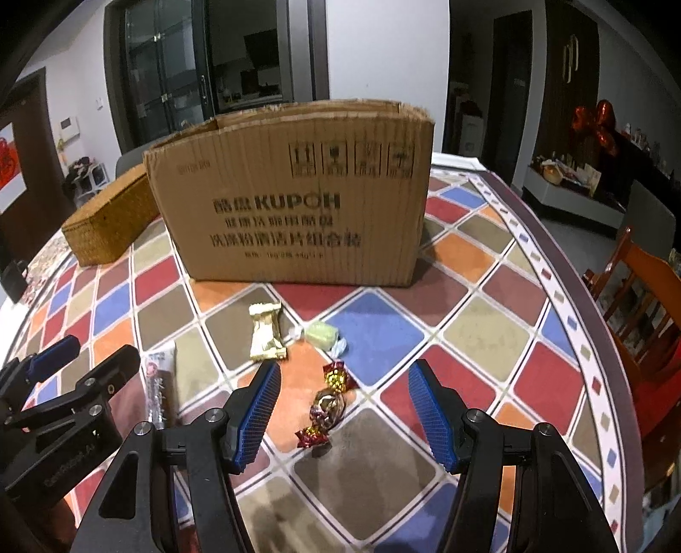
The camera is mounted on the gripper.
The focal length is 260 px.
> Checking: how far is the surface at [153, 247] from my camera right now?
roughly 32 centimeters
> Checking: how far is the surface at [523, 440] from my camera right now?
roughly 6 centimeters
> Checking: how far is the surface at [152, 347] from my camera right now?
roughly 20 centimeters
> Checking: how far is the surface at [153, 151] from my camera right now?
roughly 15 centimeters
